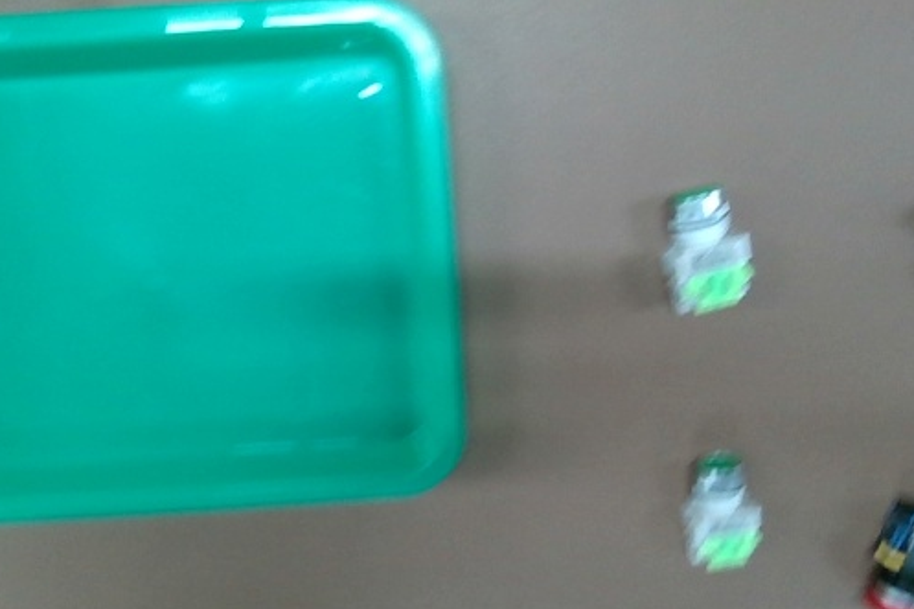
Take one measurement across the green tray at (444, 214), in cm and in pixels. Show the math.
Physical size ~ 26.4 cm
Edge pixels: (133, 9), (163, 513)
Size in pixels = sqrt((163 - 133)**2 + (513 - 9)**2) = 505 px
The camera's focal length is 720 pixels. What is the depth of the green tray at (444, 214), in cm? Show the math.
Depth = focal length * physical size / size in pixels = 720 * 26.4 / 505 = 37.6 cm
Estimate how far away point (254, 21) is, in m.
0.340
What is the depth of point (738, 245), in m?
0.385
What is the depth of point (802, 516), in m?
0.464
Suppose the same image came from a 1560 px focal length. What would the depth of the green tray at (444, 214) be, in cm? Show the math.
Depth = focal length * physical size / size in pixels = 1560 * 26.4 / 505 = 81.6 cm
